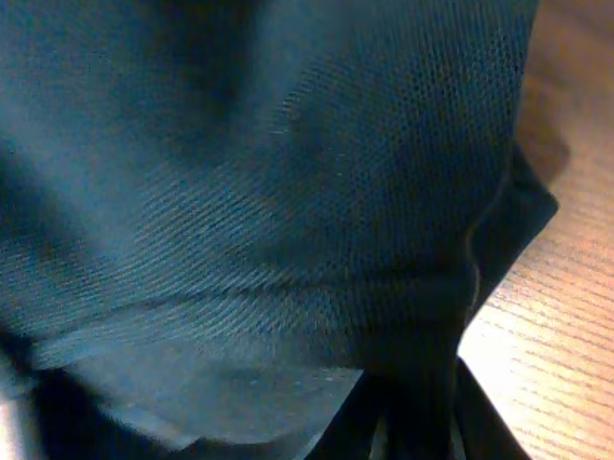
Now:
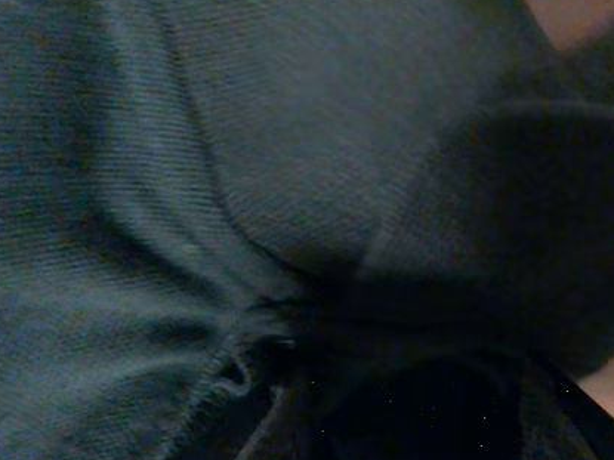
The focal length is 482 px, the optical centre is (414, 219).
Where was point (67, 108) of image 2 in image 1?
out of view
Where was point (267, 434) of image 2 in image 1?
on the gripper
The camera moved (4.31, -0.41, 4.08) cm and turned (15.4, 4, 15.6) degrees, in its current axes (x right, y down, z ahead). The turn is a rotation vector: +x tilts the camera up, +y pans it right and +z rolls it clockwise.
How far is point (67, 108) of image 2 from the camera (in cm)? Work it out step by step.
Match in image 1: out of view, so can't triangulate
Estimated depth: about 12.5 cm
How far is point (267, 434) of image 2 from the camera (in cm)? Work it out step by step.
Match in image 1: it moves with the camera, so can't triangulate
Estimated depth: about 6.9 cm
